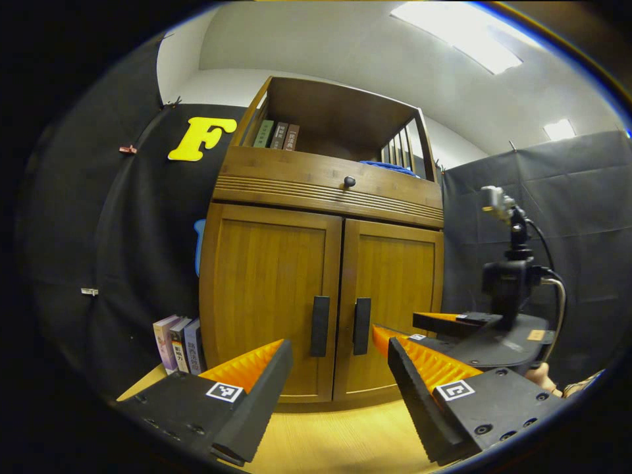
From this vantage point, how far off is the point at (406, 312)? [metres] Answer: Roughly 0.457 m
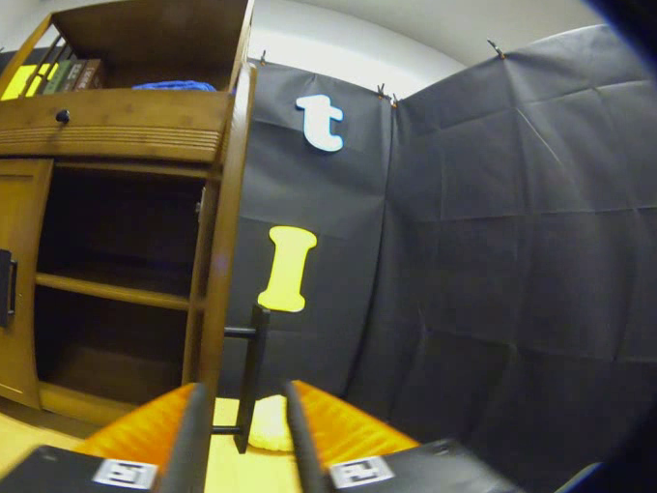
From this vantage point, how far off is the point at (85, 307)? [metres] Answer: Roughly 0.656 m
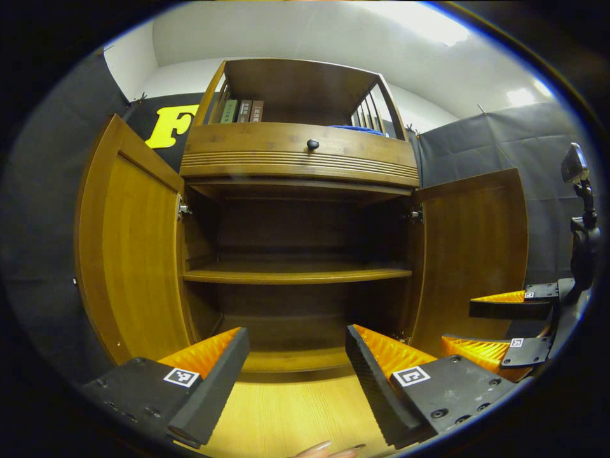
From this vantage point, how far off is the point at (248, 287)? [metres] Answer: Roughly 0.755 m
